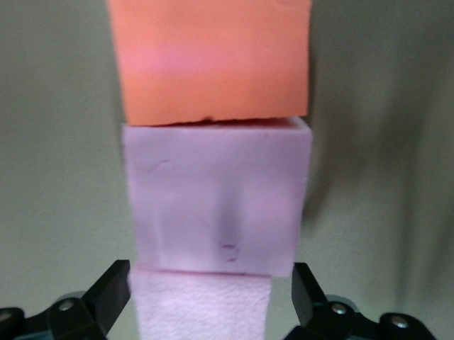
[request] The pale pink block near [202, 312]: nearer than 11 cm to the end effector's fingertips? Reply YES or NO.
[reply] YES
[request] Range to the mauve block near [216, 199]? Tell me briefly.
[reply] Estimated at 10.1 cm.
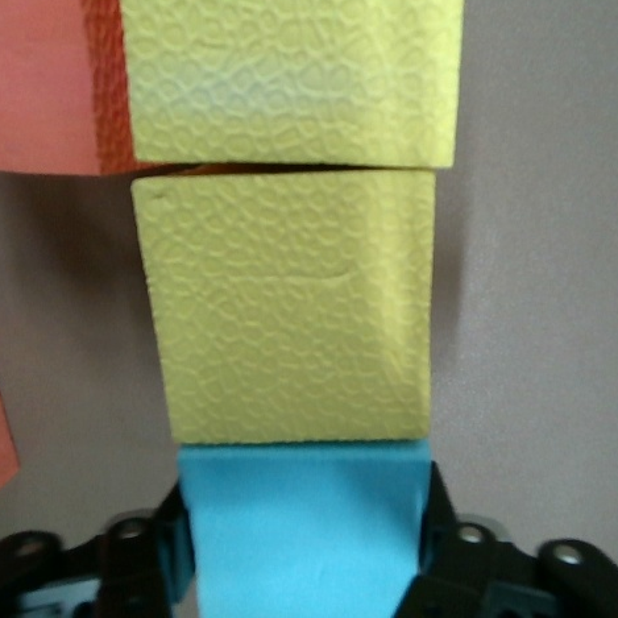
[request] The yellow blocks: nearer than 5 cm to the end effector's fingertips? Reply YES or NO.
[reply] NO
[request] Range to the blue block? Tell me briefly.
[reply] Estimated at 12.6 cm.
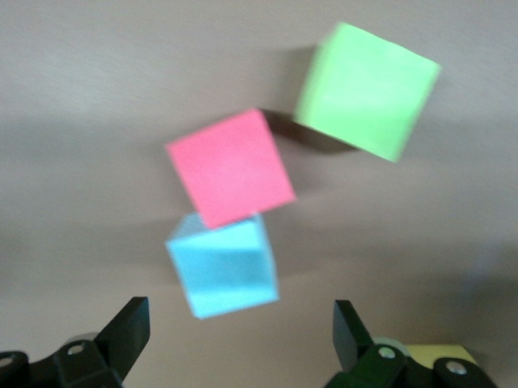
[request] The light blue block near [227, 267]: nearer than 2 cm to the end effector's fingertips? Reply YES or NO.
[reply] NO
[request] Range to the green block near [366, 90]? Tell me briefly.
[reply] Estimated at 18.1 cm.
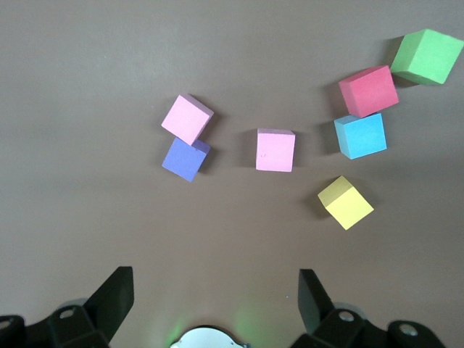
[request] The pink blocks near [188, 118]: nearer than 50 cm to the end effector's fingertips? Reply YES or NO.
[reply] YES
